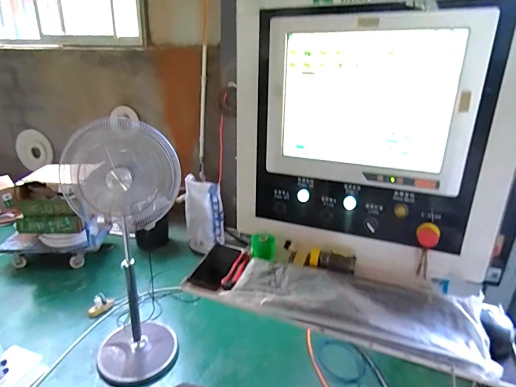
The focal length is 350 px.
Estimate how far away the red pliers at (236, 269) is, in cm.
85.5
